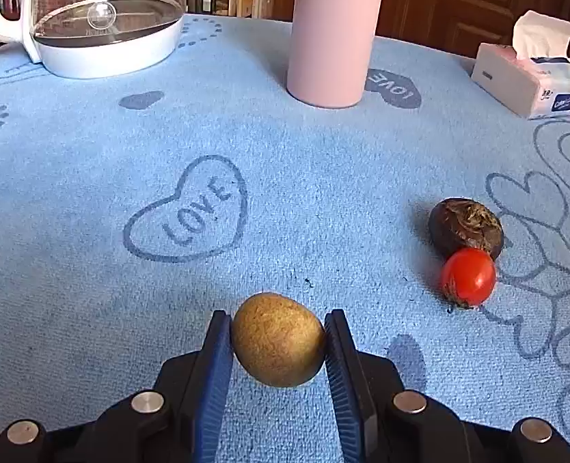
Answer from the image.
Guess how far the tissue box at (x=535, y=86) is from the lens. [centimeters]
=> 33.1
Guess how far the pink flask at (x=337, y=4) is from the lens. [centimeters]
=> 25.9
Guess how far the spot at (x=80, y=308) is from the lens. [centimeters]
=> 15.8
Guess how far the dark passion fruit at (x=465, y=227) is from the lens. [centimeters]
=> 19.7
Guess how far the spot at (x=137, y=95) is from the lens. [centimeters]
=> 28.6
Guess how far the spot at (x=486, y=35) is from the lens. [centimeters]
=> 106.5
